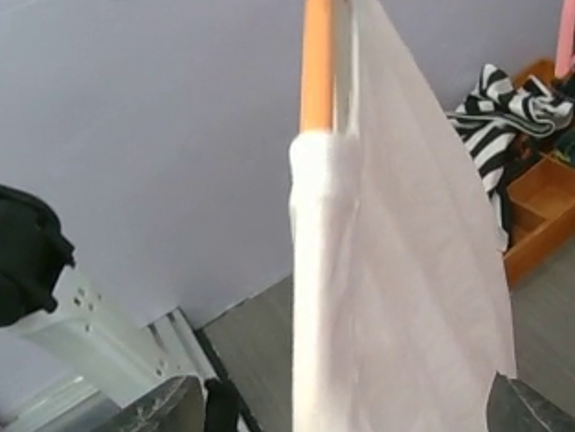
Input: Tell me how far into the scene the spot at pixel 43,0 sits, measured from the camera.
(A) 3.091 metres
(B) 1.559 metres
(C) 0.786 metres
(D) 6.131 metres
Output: C
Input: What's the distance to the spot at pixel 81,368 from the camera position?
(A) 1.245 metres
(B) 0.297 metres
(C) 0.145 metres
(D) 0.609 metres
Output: D
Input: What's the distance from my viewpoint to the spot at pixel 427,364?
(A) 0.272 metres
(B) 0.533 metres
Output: A
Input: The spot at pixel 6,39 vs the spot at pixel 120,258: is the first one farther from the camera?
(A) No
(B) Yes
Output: A
